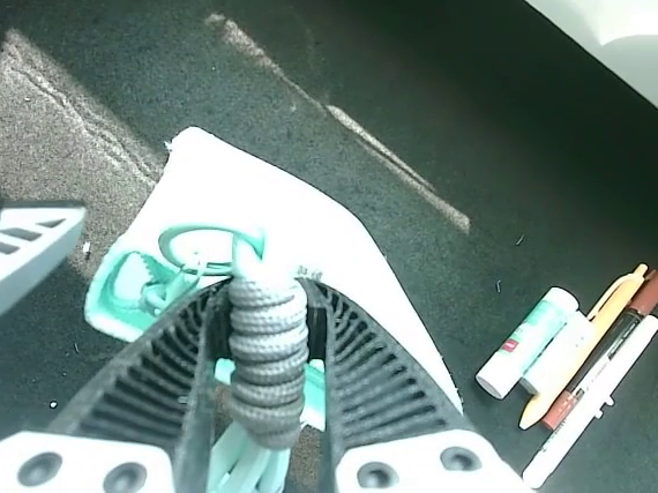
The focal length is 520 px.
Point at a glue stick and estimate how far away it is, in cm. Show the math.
Location: (502, 371)
Endpoints: (486, 390), (569, 293)
Apparent size = √((569 − 486)² + (390 − 293)²) = 128 px
Physical size ≈ 9.1 cm
Depth = focal length × physical size ÷ apparent size = 520 × 9.1 ÷ 128 = 37.0 cm
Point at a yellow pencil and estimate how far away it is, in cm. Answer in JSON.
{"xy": [626, 286], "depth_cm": 37.3}
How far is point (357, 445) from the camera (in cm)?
8.5
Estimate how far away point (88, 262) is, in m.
0.332
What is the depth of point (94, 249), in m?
0.334
